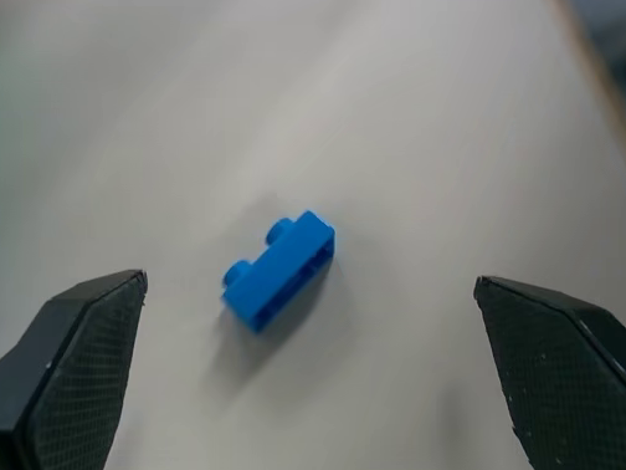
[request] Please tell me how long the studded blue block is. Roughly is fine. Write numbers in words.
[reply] three centimetres
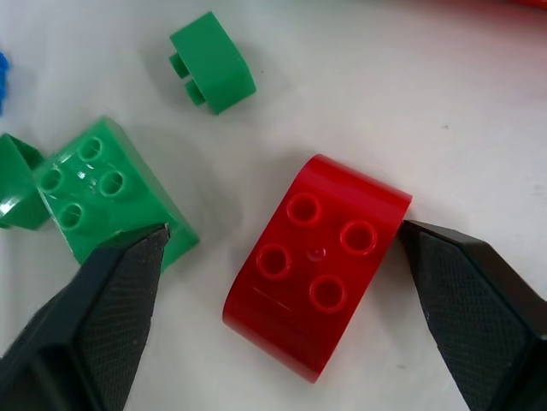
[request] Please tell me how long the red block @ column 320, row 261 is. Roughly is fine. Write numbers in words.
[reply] five centimetres
